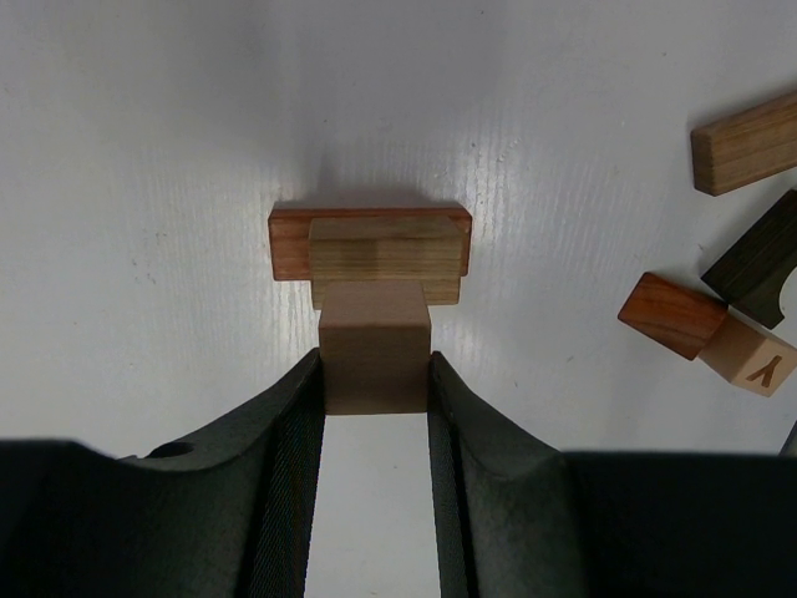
- How wide must the gripper open to fit around the tan wood block seen at (375, 327)?
(A) 1.5 centimeters
(B) 2.9 centimeters
(C) 5.6 centimeters
(D) 0.8 centimeters
- B
- Looking at this photo, what's the depth of the small tan cube seen at (751, 358)?
(A) 8.5 centimeters
(B) 24.9 centimeters
(C) 14.6 centimeters
- B
